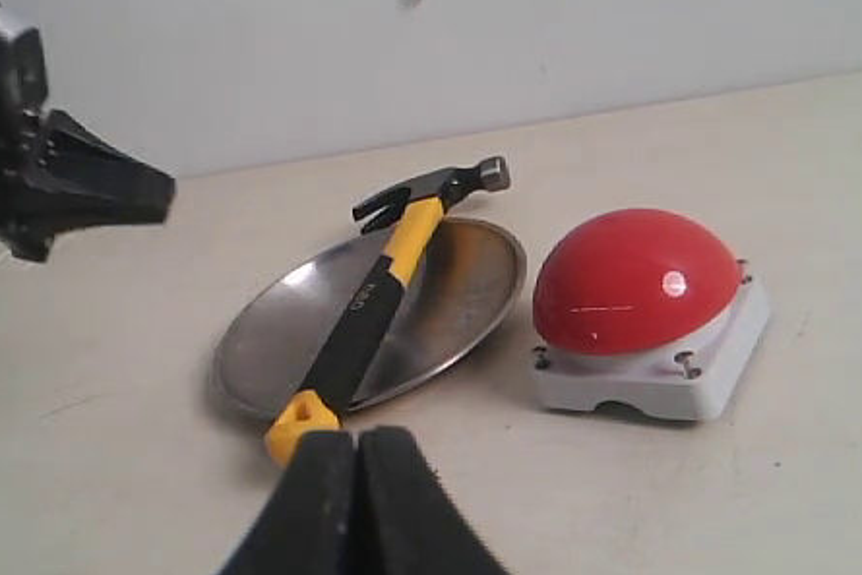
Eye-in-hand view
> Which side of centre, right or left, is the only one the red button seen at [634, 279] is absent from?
Left.
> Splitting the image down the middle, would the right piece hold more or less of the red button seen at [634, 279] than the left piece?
More.
